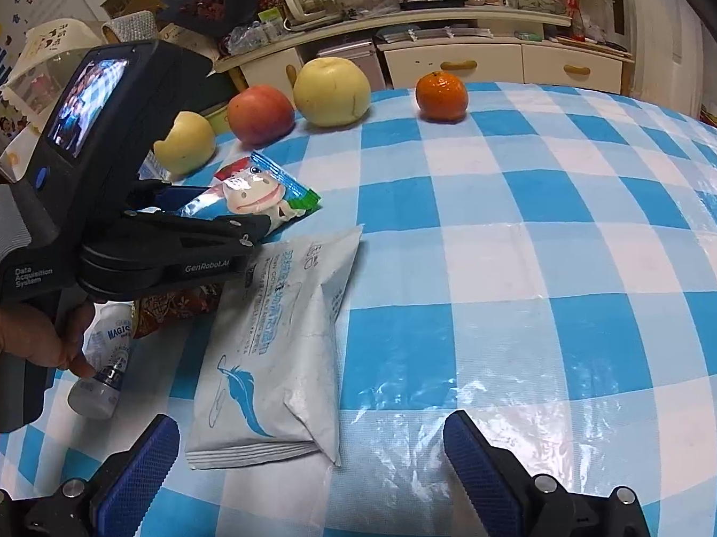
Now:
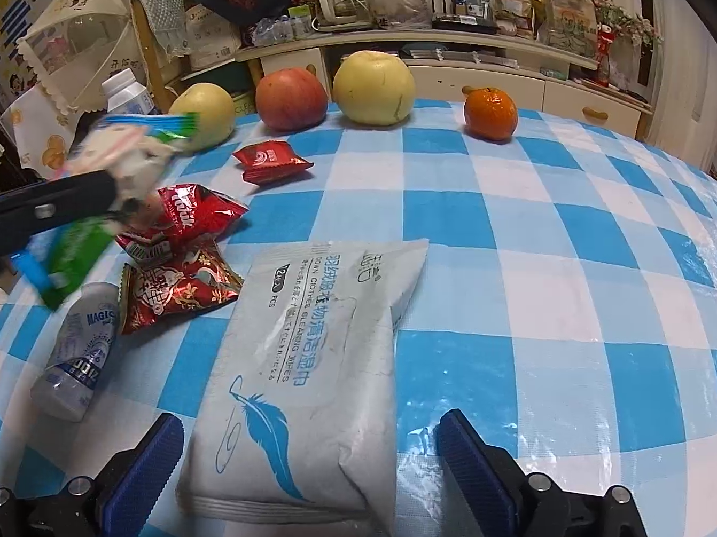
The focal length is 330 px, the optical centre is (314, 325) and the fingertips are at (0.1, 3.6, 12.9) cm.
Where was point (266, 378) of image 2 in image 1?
[241, 353]
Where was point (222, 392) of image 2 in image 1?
[212, 369]
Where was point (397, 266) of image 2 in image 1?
[332, 251]
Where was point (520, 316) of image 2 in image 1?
[461, 283]
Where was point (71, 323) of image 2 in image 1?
[95, 340]
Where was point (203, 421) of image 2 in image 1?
[200, 394]
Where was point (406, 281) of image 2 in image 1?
[339, 262]
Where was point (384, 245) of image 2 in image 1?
[331, 236]
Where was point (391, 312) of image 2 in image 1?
[322, 288]
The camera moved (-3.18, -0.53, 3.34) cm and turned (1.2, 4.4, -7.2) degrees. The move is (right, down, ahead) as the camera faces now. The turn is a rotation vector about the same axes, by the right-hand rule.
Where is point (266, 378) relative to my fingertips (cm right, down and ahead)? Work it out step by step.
Match in image 1: (241, 353)
Lens distortion: small
Corrected for the turn = (241, 353) rotated by (-1.2, -4.4, 7.2) degrees = (210, 349)
Disparity in x = 210 - 266 = -56 px
Pixels from centre = 210 - 314 = -104 px
Depth = (focal length * move right - pixels from centre * move ahead) / disparity = (330 * (-3.18) - (-104) * 3.34) / (-56) = (-1049.4 - (-347.36)) / (-56) = -702.04 / (-56) = 12.5 cm
Right of the camera = (x - centre x) * depth / focal length = (266 - 314) * 12.5 / 330 = -1.8 cm
Down from the camera = (y - centre y) * depth / focal length = (378 - 325) * 12.5 / 330 = 2.0 cm
From the fingertips = (right, down, depth) - fingertips = (-1.8, 2.0, 12.5) - (0.1, 3.6, 12.9) = (-1.9, -1.6, -0.4) cm
Between the fingers? maybe
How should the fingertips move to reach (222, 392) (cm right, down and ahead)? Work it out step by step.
Match in image 1: (212, 369)
Lens distortion: small
Corrected for the turn = (212, 369) rotated by (-1.2, -4.4, 7.2) degrees = (178, 362)
Disparity in x = 178 - 222 = -44 px
Pixels from centre = 178 - 314 = -136 px
Depth = (focal length * move right - pixels from centre * move ahead) / disparity = (330 * (-3.18) - (-136) * 3.34) / (-44) = (-1049.4 - (-454.24)) / (-44) = -595.16 / (-44) = 13.5 cm
Right of the camera = (x - centre x) * depth / focal length = (222 - 314) * 13.5 / 330 = -3.8 cm
Down from the camera = (y - centre y) * depth / focal length = (392 - 325) * 13.5 / 330 = 2.7 cm
From the fingertips = (right, down, depth) - fingertips = (-3.8, 2.7, 13.5) - (0.1, 3.6, 12.9) = (-3.9, -0.9, 0.6) cm
Between the fingers? maybe
